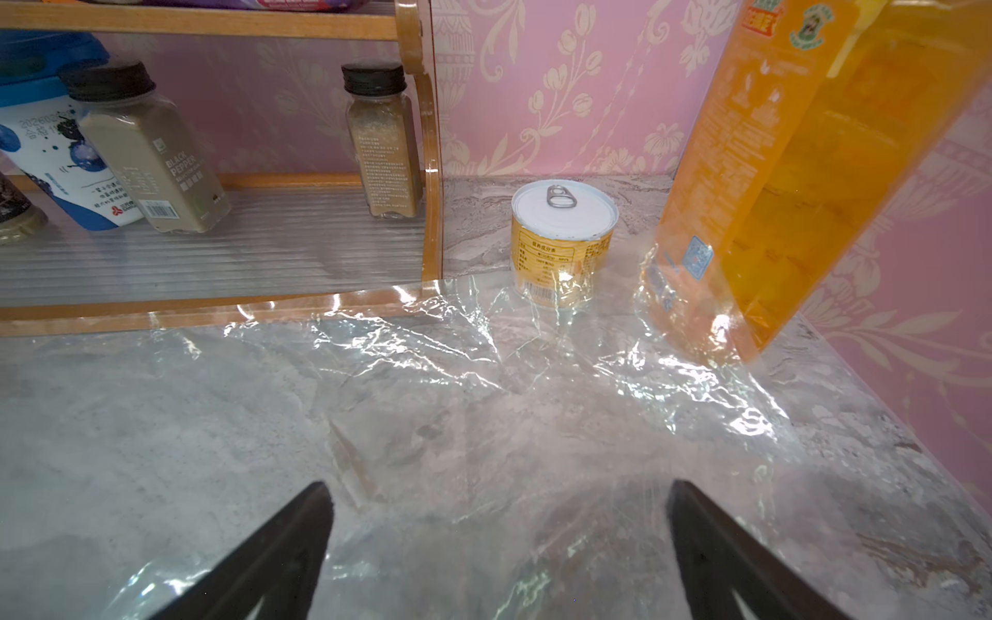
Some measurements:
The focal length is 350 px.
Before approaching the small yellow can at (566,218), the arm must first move five centimetres to the right and three centimetres up.
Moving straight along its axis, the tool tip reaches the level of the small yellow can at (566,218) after eighteen centimetres.
